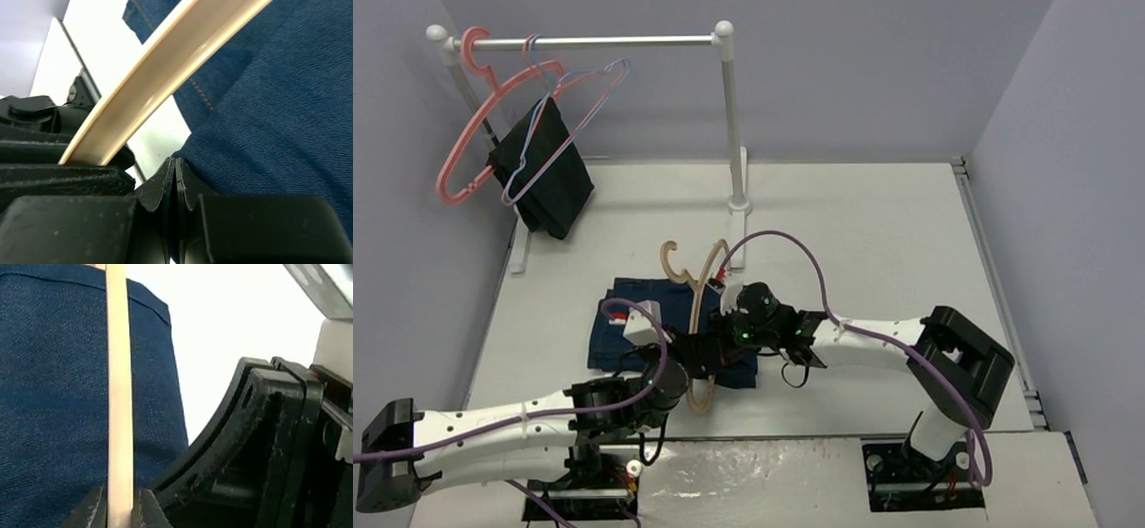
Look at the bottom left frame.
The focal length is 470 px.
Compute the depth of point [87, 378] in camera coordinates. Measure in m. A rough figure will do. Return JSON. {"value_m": 0.24}
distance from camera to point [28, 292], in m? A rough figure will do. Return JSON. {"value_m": 0.25}
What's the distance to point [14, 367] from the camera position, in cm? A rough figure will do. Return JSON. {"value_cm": 23}
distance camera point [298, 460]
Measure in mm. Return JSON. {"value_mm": 131}
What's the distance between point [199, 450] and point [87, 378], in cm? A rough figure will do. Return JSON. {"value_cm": 10}
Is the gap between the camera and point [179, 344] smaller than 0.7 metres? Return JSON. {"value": true}
